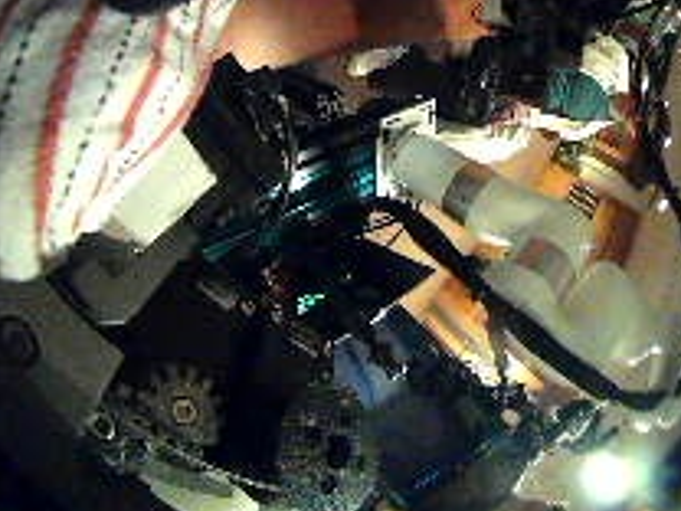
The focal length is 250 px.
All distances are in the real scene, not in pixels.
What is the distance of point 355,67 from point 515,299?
1028mm

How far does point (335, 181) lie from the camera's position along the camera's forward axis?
1.202 feet

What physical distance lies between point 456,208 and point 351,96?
0.931m

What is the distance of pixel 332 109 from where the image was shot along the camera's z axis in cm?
31.8

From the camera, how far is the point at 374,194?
17.21 inches

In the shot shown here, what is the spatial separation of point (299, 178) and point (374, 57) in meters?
0.869

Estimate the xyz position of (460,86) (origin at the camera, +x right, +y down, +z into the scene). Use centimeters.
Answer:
(38.8, -48.8, 59.7)

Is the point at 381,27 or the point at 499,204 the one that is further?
the point at 499,204

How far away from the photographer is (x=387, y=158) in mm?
373

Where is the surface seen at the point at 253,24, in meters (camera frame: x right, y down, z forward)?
(-0.068, -0.164, 0.122)

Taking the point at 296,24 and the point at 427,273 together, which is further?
the point at 427,273

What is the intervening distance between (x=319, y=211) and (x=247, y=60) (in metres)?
0.268

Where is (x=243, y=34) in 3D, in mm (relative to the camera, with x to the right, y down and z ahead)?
(-76, -156, 125)

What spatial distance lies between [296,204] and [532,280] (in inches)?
12.18

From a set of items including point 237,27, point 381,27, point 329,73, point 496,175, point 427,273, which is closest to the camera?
point 237,27

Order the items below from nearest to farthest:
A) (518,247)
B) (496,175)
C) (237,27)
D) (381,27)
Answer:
(237,27) → (381,27) → (518,247) → (496,175)

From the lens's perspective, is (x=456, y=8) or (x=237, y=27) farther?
(x=456, y=8)

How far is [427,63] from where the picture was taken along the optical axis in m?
0.696

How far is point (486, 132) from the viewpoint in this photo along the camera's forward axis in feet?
2.114

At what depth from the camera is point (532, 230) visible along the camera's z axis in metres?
0.248

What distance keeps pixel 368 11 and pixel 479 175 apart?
0.802 ft

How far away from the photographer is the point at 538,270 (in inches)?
8.66

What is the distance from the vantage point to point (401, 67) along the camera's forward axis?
77.8 cm
